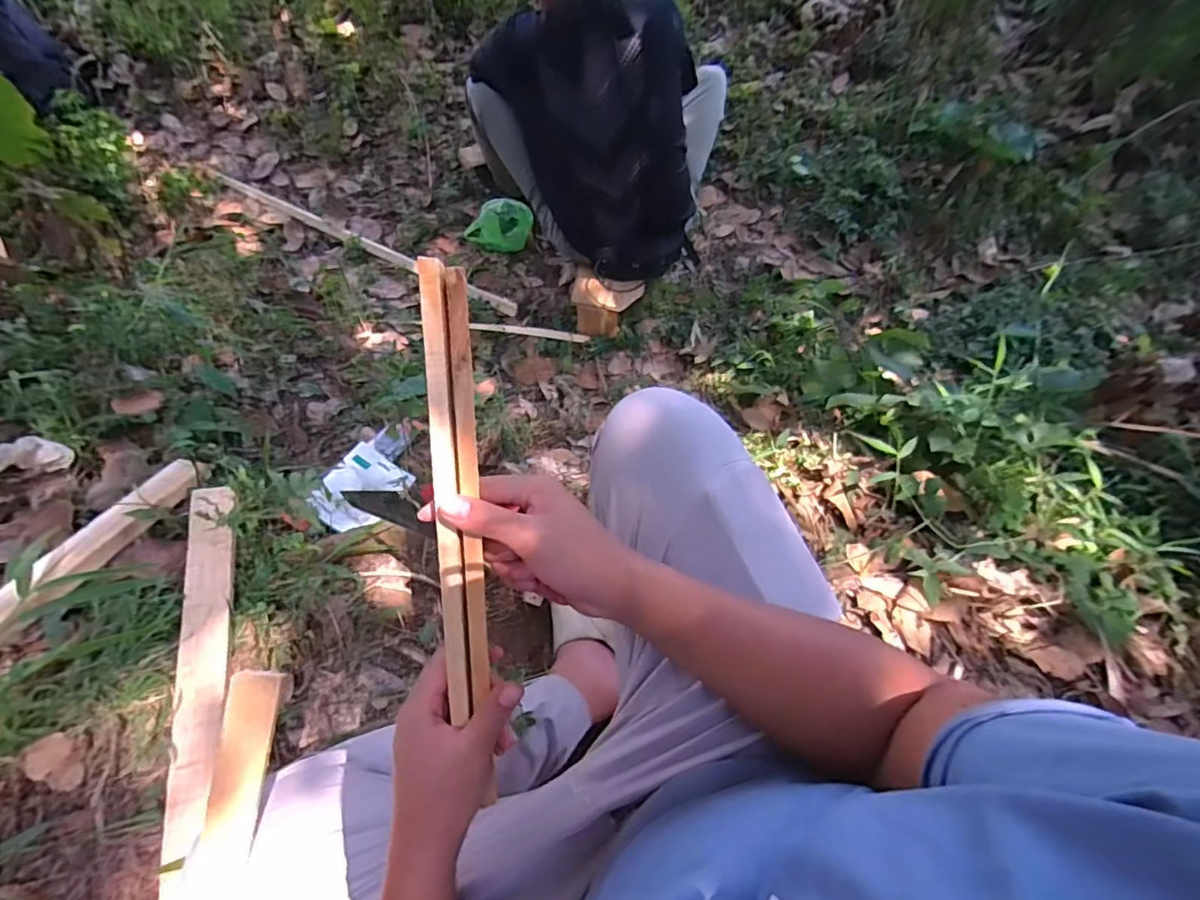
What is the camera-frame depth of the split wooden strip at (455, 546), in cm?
37.3
